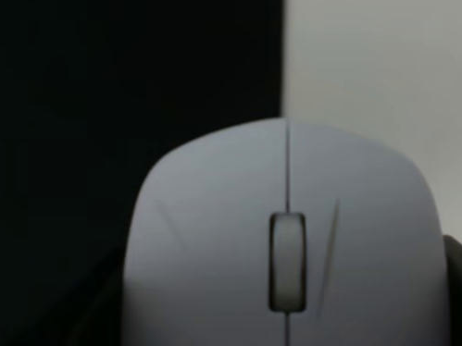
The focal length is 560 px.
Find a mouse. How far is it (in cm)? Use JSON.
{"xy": [285, 247], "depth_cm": 10.0}
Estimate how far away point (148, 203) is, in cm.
10.5
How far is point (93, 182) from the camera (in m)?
0.218
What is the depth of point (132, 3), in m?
0.212
